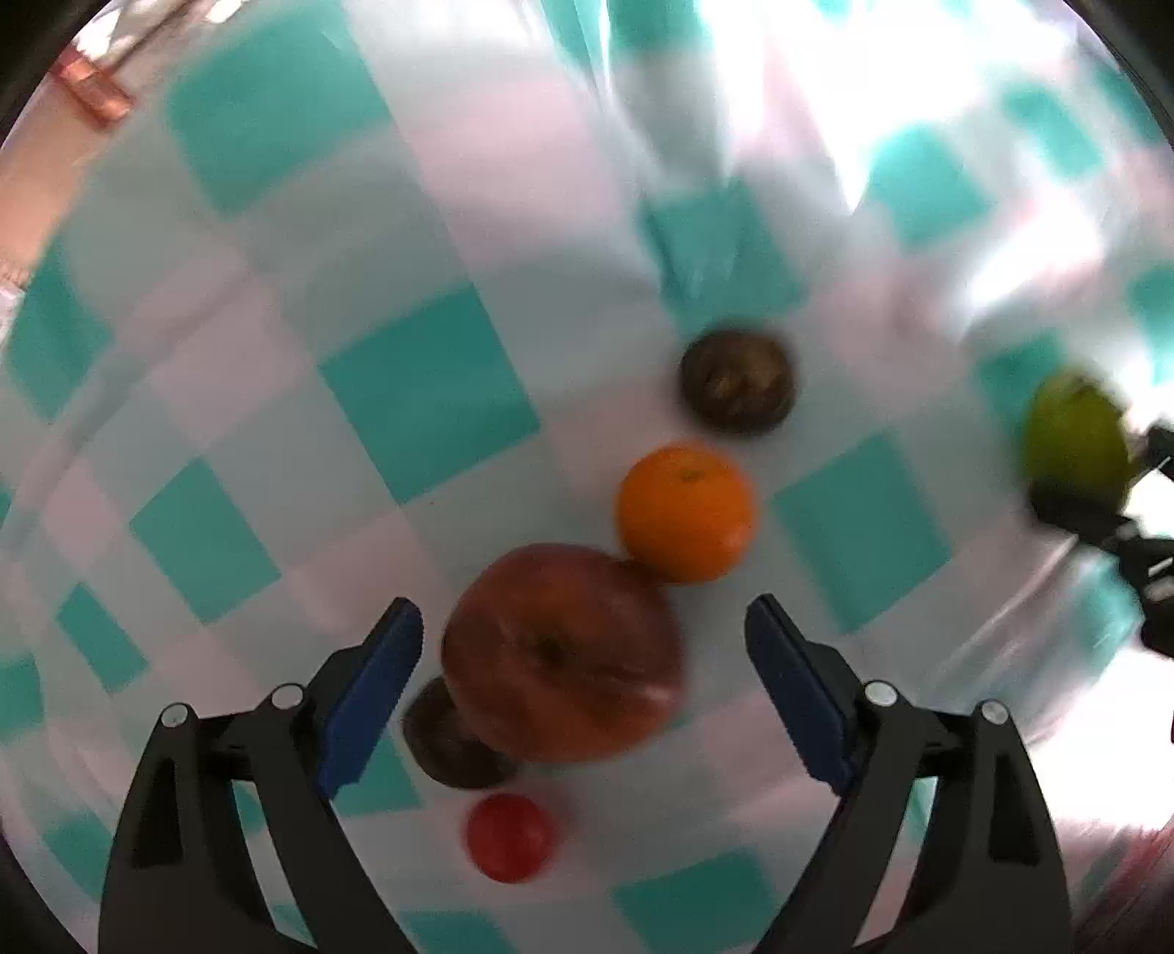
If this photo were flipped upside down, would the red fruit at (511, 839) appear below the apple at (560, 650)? No
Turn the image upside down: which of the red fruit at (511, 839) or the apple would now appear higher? The red fruit
